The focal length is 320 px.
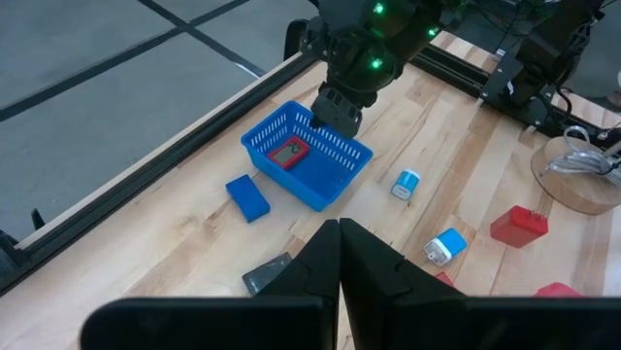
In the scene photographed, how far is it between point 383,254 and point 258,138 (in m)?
0.390

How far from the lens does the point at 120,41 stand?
1.815 m

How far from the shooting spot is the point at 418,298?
56 millimetres

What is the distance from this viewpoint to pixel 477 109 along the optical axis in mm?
623

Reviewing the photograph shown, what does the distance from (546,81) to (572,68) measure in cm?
3.9

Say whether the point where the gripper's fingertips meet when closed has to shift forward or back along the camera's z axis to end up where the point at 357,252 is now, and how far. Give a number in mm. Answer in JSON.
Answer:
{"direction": "back", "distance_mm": 30}

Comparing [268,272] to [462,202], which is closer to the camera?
[268,272]

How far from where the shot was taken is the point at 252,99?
1.747ft

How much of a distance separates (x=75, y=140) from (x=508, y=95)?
5.410 ft

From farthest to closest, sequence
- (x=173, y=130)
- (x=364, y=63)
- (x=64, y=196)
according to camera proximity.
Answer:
(x=173, y=130) > (x=64, y=196) > (x=364, y=63)

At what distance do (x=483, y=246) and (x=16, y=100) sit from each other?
78.23 inches

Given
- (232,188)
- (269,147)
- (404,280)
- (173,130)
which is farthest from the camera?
(173,130)

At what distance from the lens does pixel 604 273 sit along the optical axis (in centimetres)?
45.0

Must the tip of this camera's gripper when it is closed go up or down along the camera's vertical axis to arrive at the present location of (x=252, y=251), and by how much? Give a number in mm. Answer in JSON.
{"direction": "down", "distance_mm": 72}

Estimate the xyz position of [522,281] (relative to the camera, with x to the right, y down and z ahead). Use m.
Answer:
(0.286, 0.141, 0.425)

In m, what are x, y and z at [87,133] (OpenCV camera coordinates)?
(-1.030, -0.204, 1.424)

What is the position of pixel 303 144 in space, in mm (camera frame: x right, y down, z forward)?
(-15, -52, 487)

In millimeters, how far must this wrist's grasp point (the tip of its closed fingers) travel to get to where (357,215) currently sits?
343

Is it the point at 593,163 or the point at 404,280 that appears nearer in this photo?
the point at 404,280

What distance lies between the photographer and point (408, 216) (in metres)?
0.458

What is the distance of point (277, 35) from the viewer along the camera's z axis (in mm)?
2076

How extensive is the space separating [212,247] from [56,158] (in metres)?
1.368

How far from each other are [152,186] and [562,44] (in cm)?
64.5

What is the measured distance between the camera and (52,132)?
1.400 metres

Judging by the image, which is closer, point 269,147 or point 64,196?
point 269,147

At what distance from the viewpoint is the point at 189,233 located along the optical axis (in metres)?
0.393

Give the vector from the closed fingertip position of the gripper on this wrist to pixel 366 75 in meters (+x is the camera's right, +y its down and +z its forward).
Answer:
(0.048, -0.130, 0.230)
